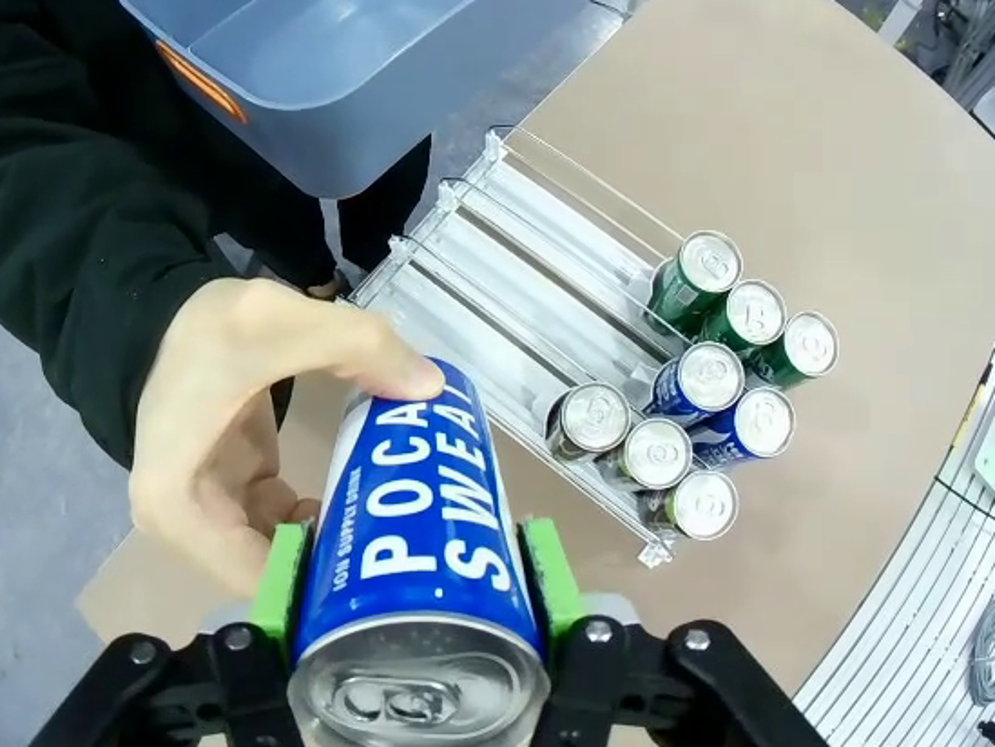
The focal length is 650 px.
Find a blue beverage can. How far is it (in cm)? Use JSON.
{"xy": [419, 646], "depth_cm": 9.8}
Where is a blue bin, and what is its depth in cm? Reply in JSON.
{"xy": [330, 33], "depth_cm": 42.2}
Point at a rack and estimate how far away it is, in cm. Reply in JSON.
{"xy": [519, 283], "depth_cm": 61.6}
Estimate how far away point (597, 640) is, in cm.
9.7
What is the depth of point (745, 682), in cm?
8.4
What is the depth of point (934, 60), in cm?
162.0
